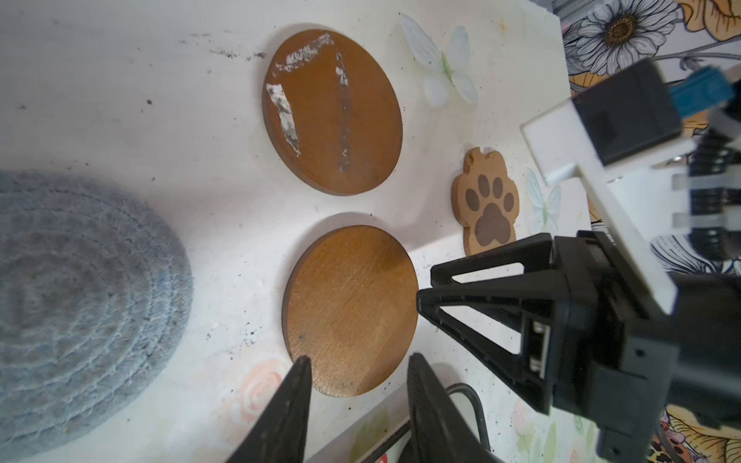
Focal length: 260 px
Give me the fingertip distance to the round placemat at column 96, row 280. 12.3 centimetres
Give me the fingertip distance to the paw-shaped coaster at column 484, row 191. 24.3 centimetres
Give me the fingertip distance to the brown disc at column 351, row 291. 8.7 centimetres
